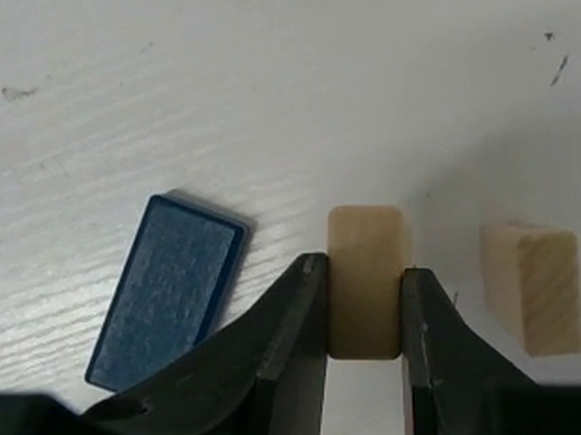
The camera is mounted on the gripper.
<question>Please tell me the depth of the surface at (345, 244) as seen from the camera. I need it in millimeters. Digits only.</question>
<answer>144</answer>
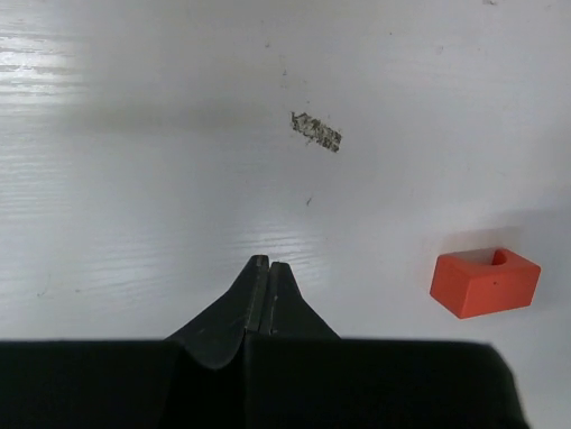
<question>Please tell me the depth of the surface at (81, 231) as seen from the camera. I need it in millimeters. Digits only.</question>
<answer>194</answer>
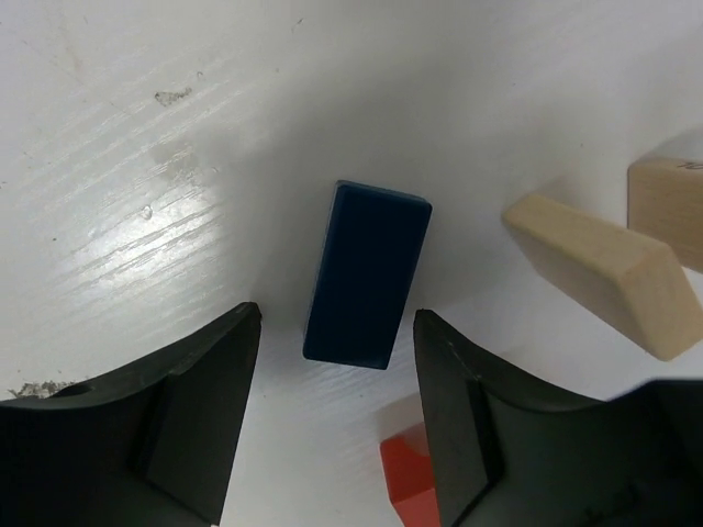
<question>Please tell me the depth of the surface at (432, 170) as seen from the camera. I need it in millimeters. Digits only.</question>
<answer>142</answer>
